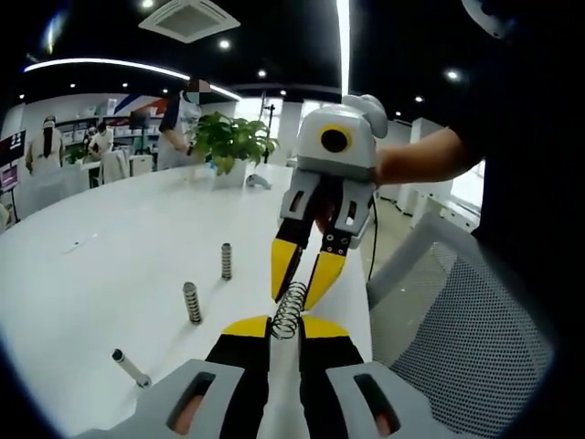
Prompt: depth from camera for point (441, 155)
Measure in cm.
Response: 23.5 centimetres

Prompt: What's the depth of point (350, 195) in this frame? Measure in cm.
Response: 17.3 centimetres

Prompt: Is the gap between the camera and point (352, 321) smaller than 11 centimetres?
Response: no

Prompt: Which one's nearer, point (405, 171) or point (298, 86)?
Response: point (405, 171)

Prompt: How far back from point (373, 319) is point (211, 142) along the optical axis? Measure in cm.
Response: 40.5 centimetres

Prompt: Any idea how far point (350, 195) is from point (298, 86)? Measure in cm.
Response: 496.2 centimetres

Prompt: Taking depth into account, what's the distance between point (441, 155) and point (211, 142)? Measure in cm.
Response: 77.0 centimetres

